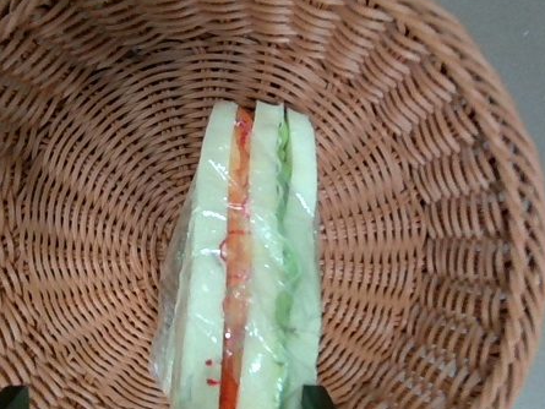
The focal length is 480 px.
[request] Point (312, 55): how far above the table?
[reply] 0.8 inches.
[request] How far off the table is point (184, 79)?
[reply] 0.6 inches.
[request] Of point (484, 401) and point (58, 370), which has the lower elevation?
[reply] Point (58, 370).
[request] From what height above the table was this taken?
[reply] 10.2 inches.
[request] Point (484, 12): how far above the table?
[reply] 0.0 inches.
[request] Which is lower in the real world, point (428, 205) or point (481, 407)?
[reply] Point (428, 205).
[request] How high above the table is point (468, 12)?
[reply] 0.0 inches.
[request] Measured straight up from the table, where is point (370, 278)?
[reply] 0.6 inches.
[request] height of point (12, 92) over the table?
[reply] 1.5 inches.
